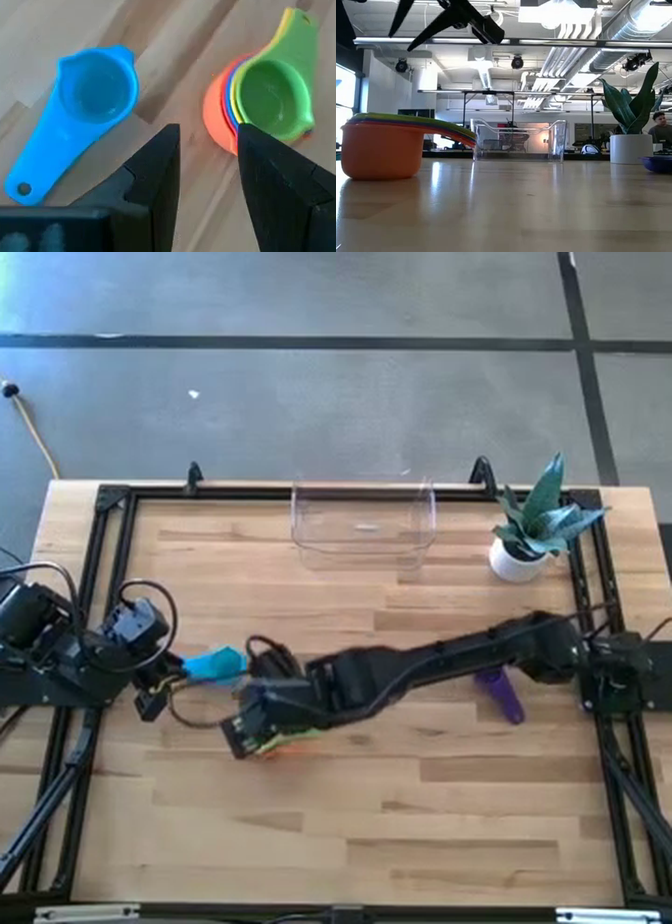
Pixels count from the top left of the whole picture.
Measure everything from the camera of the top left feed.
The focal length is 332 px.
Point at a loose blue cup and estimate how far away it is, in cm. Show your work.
Location: (84, 100)
Endpoints: (46, 197), (113, 46)
Size in the image = √((113 - 46)² + (197 - 46)²) = 165 px
Actual size ≈ 12.8 cm
Distance = focal length × actual size / size in the image = 332 × 12.8 / 165 = 25.8 cm
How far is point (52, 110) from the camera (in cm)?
24.4
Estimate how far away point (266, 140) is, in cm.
9.2
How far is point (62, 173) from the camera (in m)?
0.249
